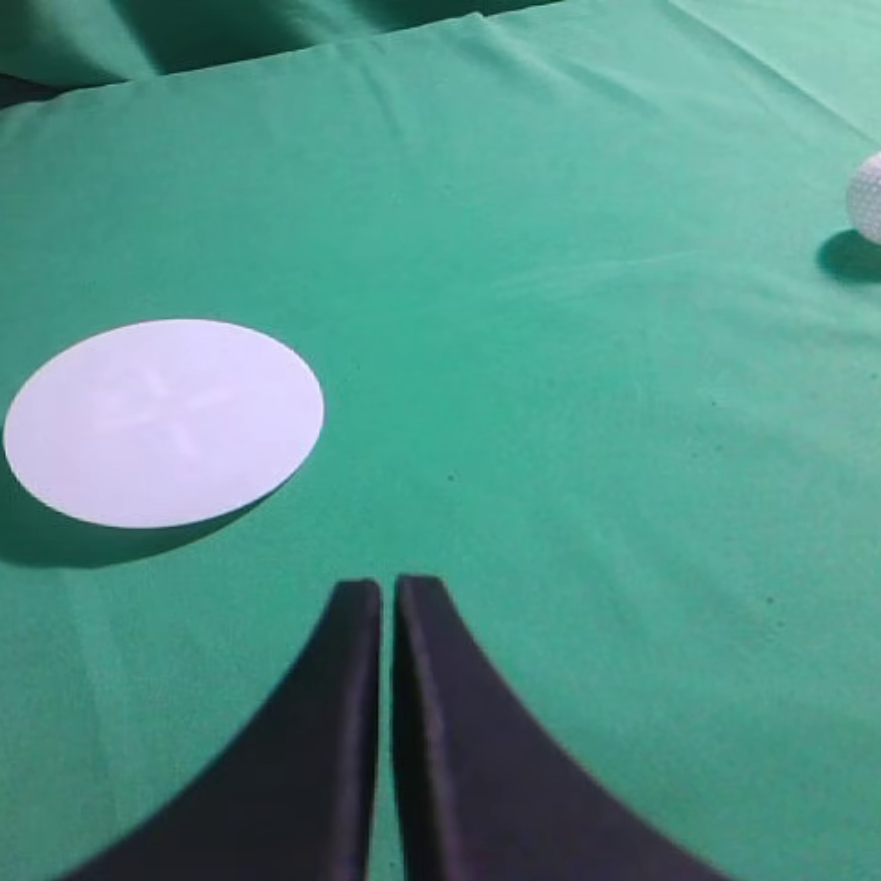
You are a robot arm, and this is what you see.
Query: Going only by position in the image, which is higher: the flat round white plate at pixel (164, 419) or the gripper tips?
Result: The flat round white plate at pixel (164, 419)
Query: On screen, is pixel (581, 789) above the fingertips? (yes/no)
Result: No
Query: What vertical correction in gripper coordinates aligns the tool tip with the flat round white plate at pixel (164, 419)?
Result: Down 5.3 centimetres
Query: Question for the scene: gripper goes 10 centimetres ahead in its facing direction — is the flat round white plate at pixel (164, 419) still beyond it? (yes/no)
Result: Yes
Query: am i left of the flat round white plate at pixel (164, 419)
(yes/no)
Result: No
